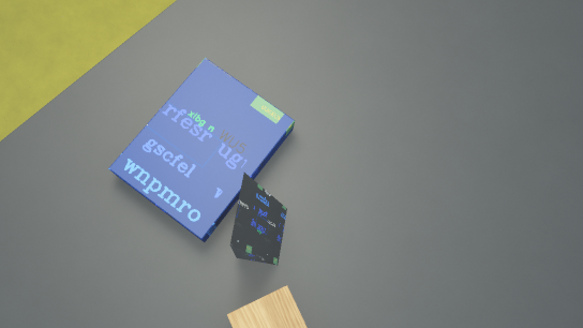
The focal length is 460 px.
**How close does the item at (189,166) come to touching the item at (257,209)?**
about 0.3 in

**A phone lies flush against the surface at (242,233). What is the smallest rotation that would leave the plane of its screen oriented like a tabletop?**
about 70 deg

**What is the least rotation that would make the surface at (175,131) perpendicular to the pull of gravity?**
about 0 deg

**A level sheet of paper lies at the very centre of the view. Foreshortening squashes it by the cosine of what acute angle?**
about 17 deg

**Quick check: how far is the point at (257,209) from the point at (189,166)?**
about 3.5 in

